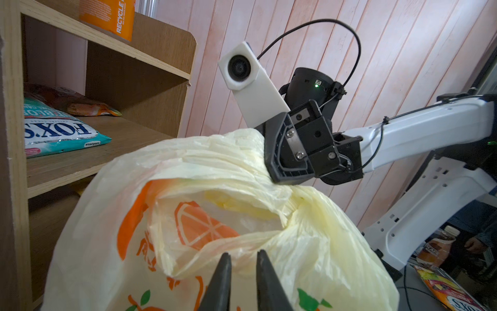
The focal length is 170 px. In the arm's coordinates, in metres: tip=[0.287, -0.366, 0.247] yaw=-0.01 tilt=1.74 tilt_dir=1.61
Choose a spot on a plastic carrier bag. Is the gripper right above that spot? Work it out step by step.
Plastic carrier bag: pixel (215, 166)
Where the gripper would land: (241, 261)
Offset right in the picture ≈ -0.027 m
Offset up in the picture ≈ 0.029 m
Picture right, in the arm's axes = (cos(yaw), sin(yaw)) = (cos(-0.01), sin(-0.01)) = (1.000, -0.010)
Picture up, in the arm's axes = (-sin(yaw), cos(yaw)) = (0.010, 1.000)
Move = offset right × picture right + offset up × picture up = -0.027 × (1.000, -0.010) + 0.029 × (0.010, 1.000) = (-0.027, 0.029) m
Goal = tip + move = (0.287, -0.366) + (-0.027, 0.029) = (0.260, -0.337) m
Length of the move = √((-0.027)² + 0.029²) = 0.040 m
Lined up (within 0.02 m)? 0.040 ≥ 0.02, so no
